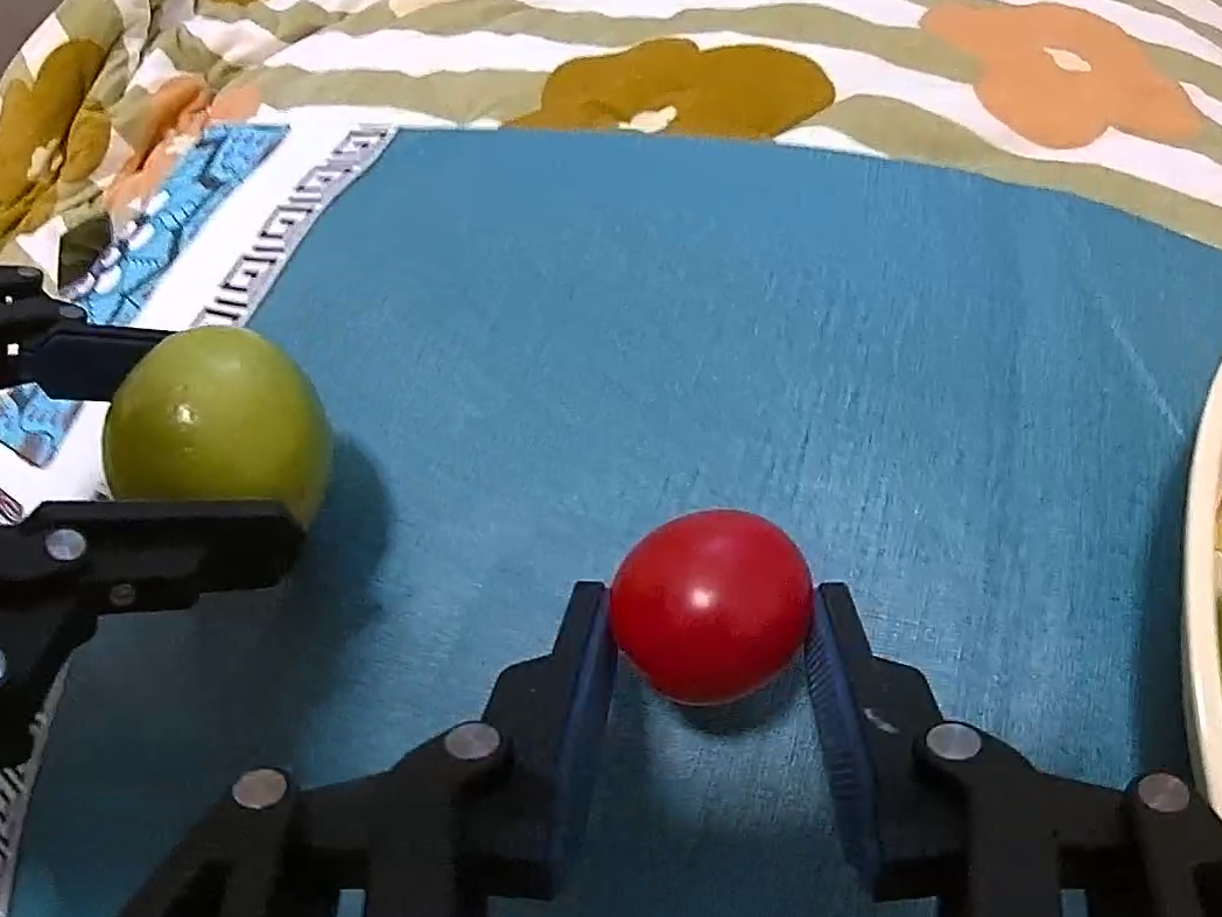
If you guide a person sharing the camera's view toward the cream oval bowl near x=1200, y=561 by clock directions, with 12 straight ahead, is it closer to 9 o'clock or 3 o'clock? Return JSON.
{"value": "3 o'clock"}
Starting at the middle of the photo, does the path to the cream oval bowl near x=1200, y=561 head towards or away from the right border? Return JSON.
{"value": "towards"}
